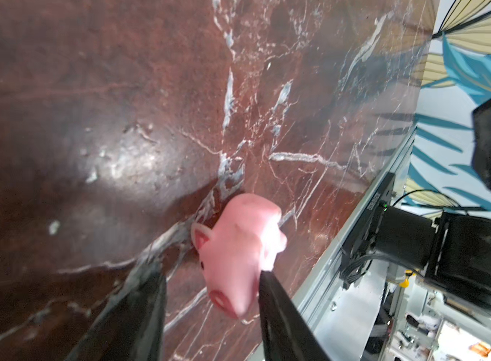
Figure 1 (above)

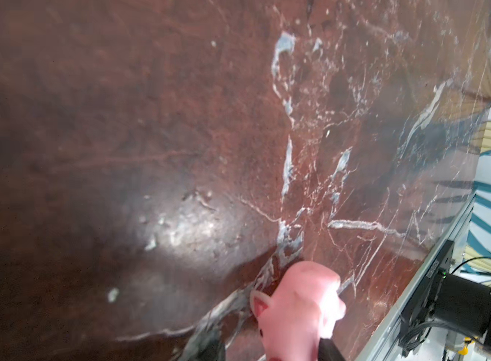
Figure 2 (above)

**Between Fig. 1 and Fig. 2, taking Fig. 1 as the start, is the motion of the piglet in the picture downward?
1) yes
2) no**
1) yes

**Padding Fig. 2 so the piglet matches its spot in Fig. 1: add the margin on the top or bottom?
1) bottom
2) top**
1) bottom

